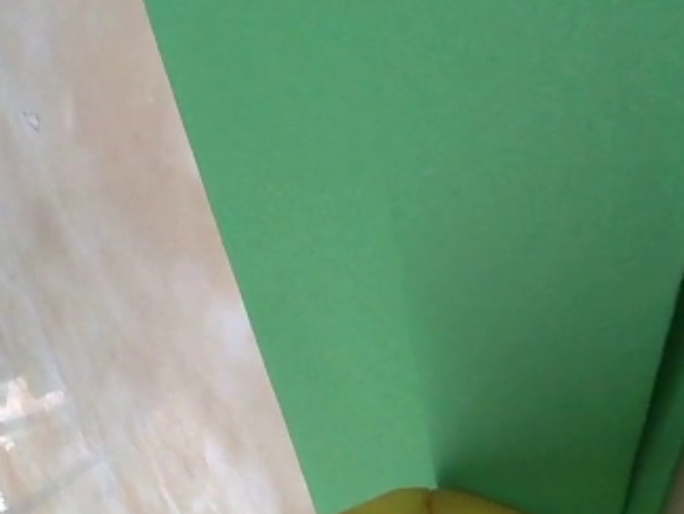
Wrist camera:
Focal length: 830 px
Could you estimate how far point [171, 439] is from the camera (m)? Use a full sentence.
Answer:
The range from the camera to point [171, 439] is 0.147 m.
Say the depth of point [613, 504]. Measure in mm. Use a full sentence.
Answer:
From where the picture was taken, point [613, 504] is about 76 mm away.
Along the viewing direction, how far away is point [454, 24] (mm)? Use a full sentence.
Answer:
Measured from the camera, point [454, 24] is 76 mm away.
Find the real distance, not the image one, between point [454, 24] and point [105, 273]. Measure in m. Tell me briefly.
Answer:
Straight-line distance, point [454, 24] to point [105, 273]: 0.097 m.
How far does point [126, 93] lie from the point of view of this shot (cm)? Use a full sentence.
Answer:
Point [126, 93] sits 13.2 cm from the camera.
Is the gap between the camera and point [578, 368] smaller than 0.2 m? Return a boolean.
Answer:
True
